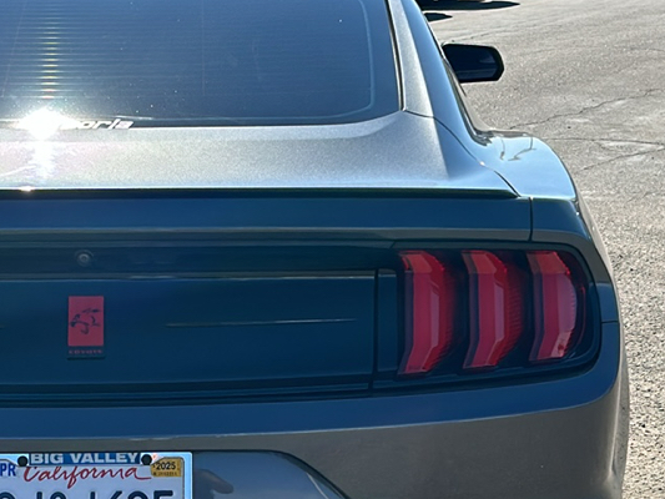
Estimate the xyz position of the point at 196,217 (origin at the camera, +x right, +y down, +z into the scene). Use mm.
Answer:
(-223, -52, 2922)

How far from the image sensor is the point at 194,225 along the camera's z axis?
114 inches

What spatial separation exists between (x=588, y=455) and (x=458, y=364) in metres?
0.28

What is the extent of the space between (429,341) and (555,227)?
0.30 metres

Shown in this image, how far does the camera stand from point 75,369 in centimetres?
292

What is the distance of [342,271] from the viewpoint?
9.89 ft

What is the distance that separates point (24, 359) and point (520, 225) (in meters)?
0.88

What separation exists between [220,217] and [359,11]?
52.5 inches

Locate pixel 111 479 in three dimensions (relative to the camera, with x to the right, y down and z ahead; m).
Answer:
(-0.36, 0.38, 2.89)

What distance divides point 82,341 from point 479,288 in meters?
0.68

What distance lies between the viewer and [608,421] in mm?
3156

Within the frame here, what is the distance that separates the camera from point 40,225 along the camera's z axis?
2889 mm

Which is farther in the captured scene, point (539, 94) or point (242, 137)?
point (539, 94)

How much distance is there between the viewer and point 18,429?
2854mm

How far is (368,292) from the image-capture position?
301 cm

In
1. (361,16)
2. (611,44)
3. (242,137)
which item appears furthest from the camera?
(611,44)

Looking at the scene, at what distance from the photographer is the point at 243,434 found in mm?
2886

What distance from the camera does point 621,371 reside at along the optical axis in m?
3.24

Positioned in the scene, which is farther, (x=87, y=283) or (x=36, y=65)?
(x=36, y=65)

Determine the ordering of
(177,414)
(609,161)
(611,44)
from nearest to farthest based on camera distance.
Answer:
(177,414) → (609,161) → (611,44)

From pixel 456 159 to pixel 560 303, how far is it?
0.38 m

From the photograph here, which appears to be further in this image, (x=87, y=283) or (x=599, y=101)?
(x=599, y=101)

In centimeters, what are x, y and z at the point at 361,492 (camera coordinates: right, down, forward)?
(5, 40, 294)
